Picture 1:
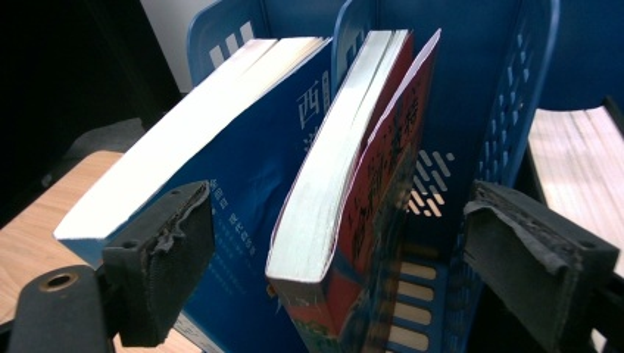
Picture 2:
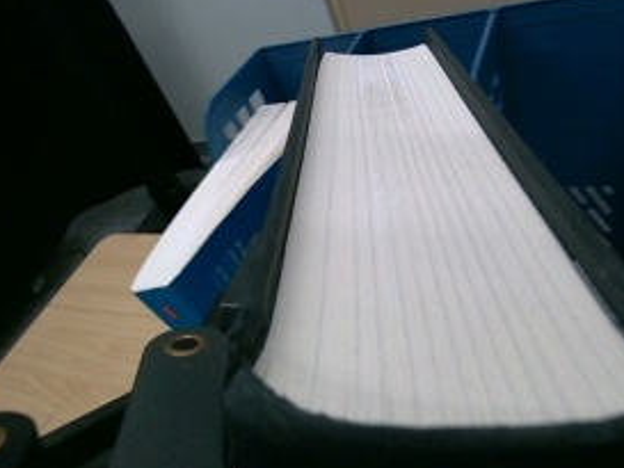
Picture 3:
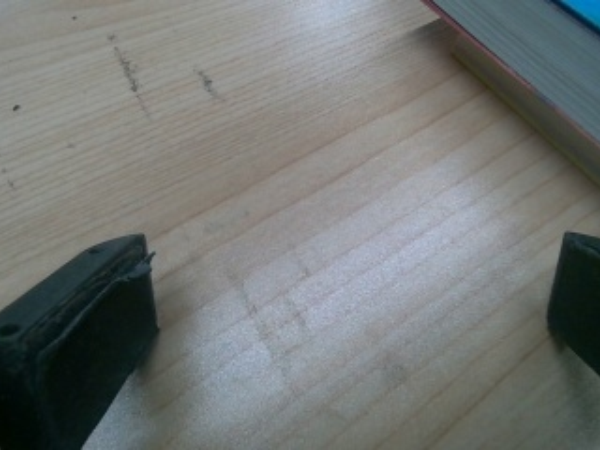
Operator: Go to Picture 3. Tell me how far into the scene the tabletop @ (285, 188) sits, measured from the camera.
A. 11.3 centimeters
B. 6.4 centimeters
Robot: A
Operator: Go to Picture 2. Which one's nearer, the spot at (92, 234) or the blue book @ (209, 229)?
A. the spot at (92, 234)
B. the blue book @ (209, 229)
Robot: B
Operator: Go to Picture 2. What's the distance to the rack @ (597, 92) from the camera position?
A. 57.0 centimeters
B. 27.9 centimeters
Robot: B
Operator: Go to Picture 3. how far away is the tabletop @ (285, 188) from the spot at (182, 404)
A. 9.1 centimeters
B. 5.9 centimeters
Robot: B
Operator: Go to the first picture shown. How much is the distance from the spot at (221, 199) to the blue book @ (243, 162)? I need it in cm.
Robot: 2.2 centimeters
